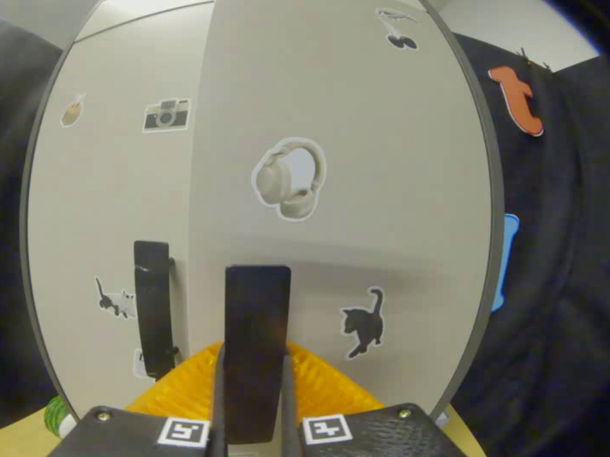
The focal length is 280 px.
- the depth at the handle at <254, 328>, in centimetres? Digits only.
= 11.7
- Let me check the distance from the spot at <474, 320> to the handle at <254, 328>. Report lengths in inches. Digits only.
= 8.8
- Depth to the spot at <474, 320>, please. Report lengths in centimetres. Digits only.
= 21.9
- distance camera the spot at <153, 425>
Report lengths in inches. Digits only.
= 2.0
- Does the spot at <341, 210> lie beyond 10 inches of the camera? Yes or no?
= No
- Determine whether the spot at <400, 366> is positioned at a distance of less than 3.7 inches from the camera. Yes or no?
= No
